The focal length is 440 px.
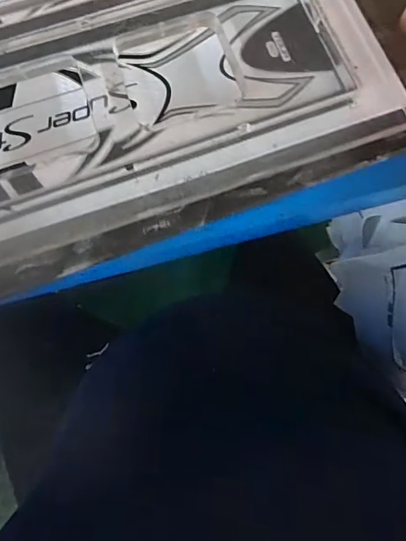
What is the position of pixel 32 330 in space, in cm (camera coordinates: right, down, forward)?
(-23.6, 6.9, 64.5)

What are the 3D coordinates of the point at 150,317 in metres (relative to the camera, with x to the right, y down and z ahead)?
(-0.064, 0.043, 0.567)

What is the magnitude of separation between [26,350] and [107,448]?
0.618ft

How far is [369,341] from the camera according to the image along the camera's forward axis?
0.535 m

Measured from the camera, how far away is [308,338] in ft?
1.863

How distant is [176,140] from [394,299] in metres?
0.337

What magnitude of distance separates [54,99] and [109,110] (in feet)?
0.124

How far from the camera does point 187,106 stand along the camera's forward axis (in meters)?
0.254

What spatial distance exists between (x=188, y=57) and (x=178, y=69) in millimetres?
11

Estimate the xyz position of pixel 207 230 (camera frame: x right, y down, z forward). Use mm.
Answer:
(2, -29, 276)

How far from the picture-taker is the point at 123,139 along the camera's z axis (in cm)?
24.6

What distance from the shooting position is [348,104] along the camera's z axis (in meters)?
0.252

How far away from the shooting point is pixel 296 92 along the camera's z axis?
0.250 m

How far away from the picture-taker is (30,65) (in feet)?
0.767

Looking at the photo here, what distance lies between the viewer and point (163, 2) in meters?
0.236

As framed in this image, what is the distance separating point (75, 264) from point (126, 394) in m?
0.327

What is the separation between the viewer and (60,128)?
0.250 meters
